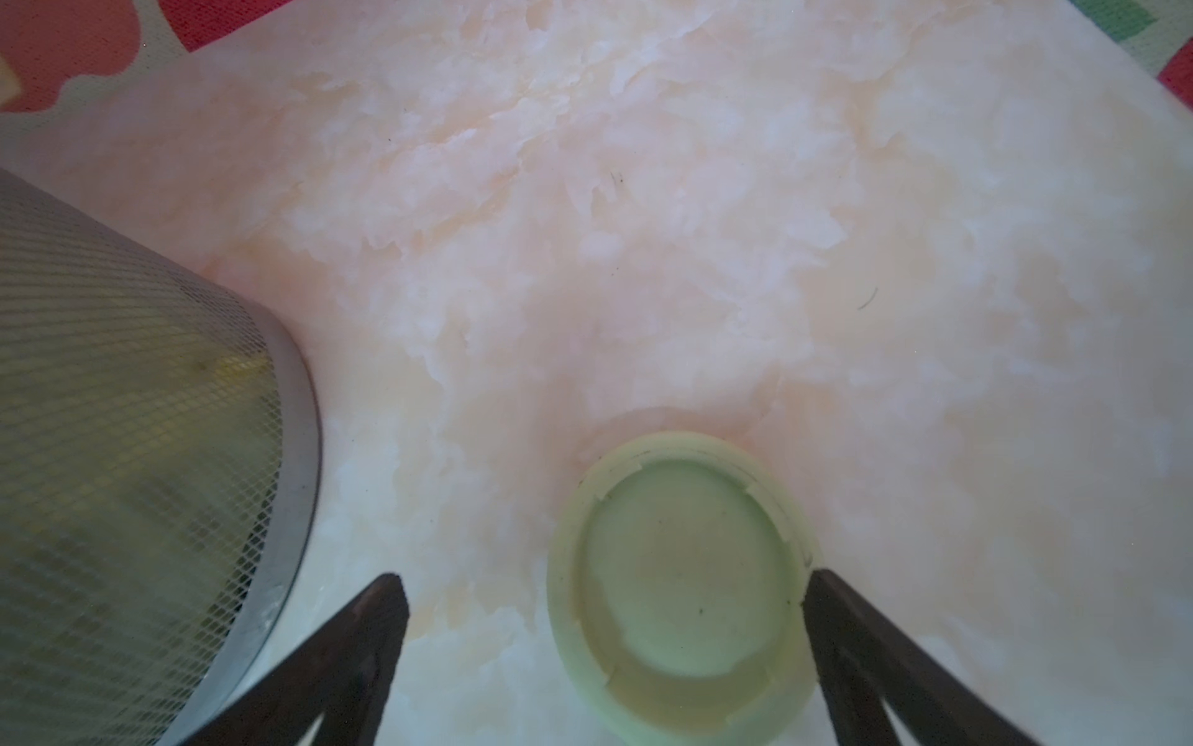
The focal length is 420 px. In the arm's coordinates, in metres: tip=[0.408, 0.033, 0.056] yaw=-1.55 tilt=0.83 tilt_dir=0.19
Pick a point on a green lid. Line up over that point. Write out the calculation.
Green lid: pixel (685, 582)
Spot straight below the gripper: (624, 577)
Error right in the picture: about 0.019 m
Error up in the picture: about 0.000 m
Picture right, in the arm's axes = (cos(yaw), sin(yaw)) = (cos(-1.55), sin(-1.55)) = (0.021, -1.000)
Picture up, in the arm's axes = (-sin(yaw), cos(yaw)) = (1.000, 0.021)
Move = error right * picture right + error up * picture up = 0.019 * (0.021, -1.000) + 0.000 * (1.000, 0.021) = (0.000, -0.019) m
New position = tip + move = (0.408, 0.033) + (0.000, -0.019) = (0.408, 0.014) m
Length of the move = sqrt(0.000^2 + (-0.019)^2) = 0.019 m
Lined up already (within 0.02 m)? 0.019 < 0.02, so yes
